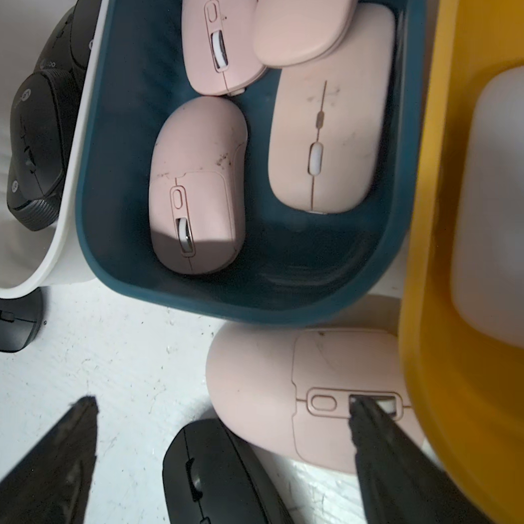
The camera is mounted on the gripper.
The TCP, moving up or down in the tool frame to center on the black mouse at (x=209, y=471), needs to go 9.6 cm down.
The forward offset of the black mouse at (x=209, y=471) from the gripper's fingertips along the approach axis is 3.8 cm.
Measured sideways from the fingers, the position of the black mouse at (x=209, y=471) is 0.8 cm left.
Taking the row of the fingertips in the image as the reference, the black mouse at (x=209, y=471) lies below it.
